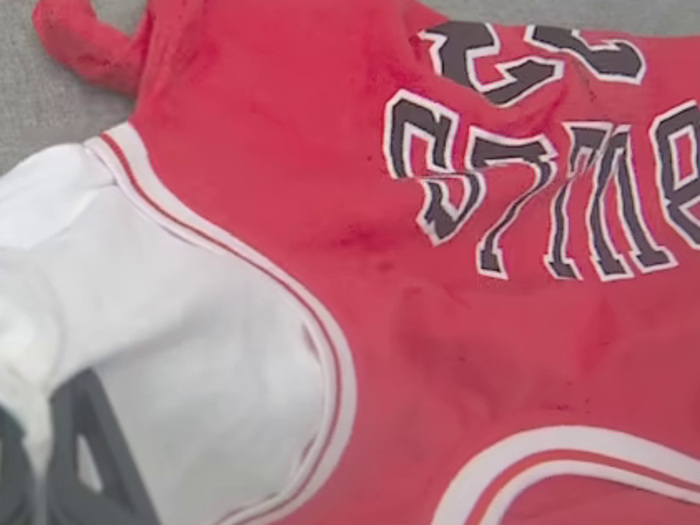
I wonder if the surface at (358, 311) is further away from the camera than the surface at (581, 190). Reply YES or NO.
Answer:
NO
How far are the surface at (436, 245) and the surface at (358, 311) from each other? I need it in cm.
Answer:
From the surface at (436, 245) to the surface at (358, 311) it is 4.3 cm.
Any idea how far the surface at (280, 161) is from the surface at (591, 318)? I need it in cm.
Answer:
Taking depth into account, the surface at (280, 161) and the surface at (591, 318) are 11.5 cm apart.
Length of the straight line joining the surface at (211, 40) and the surface at (483, 183)? I need it in cm.
Answer:
Going straight from the surface at (211, 40) to the surface at (483, 183) covers 10.2 cm.
Could you estimate how far the surface at (280, 161) is from the camera? I need it in cm.
Answer:
The depth of the surface at (280, 161) is 26.9 cm.
What's the z-distance of the surface at (591, 318) from the camera? I need it in cm.
Answer:
The estimated depth of the surface at (591, 318) from the camera is 30.4 cm.
Depth of the surface at (436, 245) from the viewer? I need it in cm.
Answer:
In camera coordinates, the surface at (436, 245) has a depth of 28.6 cm.
Checking: how far is the surface at (483, 183) from my camera right now? I need it in cm.
Answer:
The surface at (483, 183) is at a depth of 30.2 cm.
